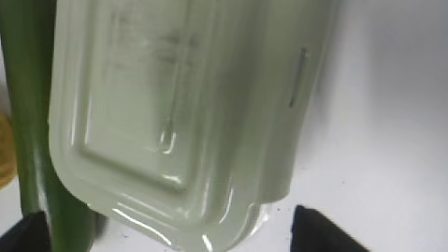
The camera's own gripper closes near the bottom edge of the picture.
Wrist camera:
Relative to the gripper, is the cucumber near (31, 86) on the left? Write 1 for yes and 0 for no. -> 1
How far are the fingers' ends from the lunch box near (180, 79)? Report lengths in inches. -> Close to 2.3 in.
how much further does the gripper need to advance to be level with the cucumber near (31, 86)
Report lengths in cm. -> 12.6 cm from the fingertips.
